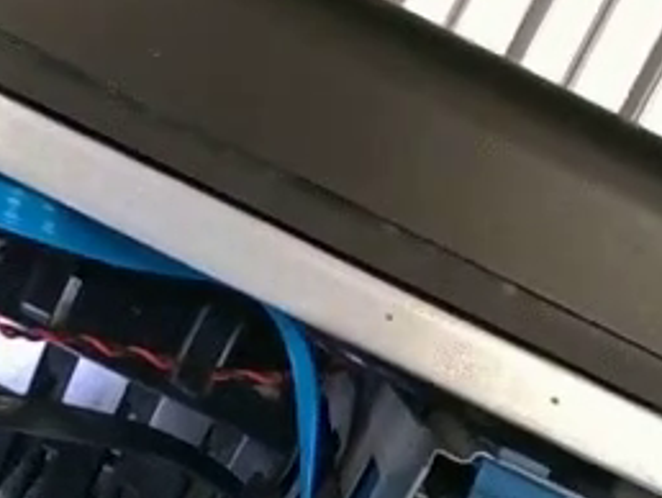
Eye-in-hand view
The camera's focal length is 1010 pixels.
1. Does point (88, 263) lie farther from the camera than point (509, 476)? (yes/no)
yes
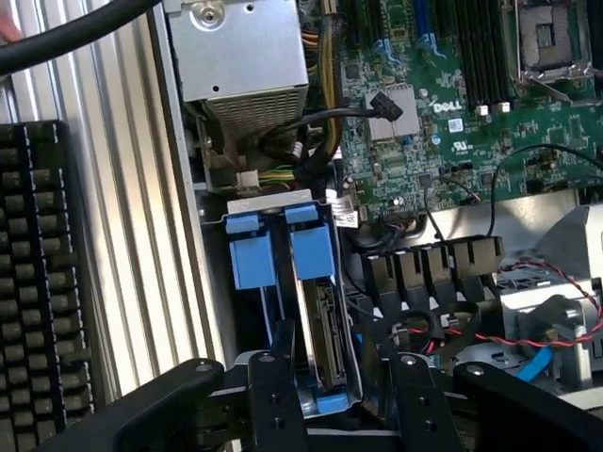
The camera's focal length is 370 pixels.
2. Does point (191, 69) lie farther from the camera than point (16, 394)? (yes/no)
no
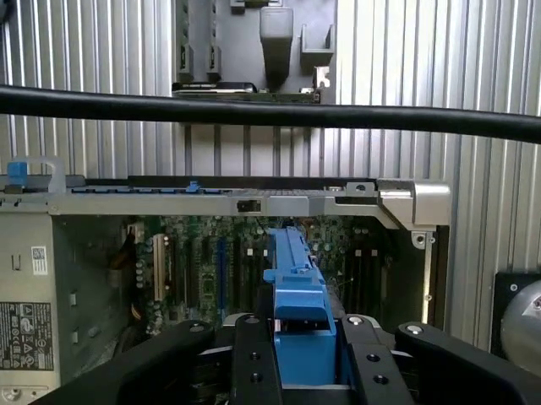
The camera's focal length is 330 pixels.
3. Does point (72, 37) lie farther from the camera than point (120, 380)? (yes/no)
yes
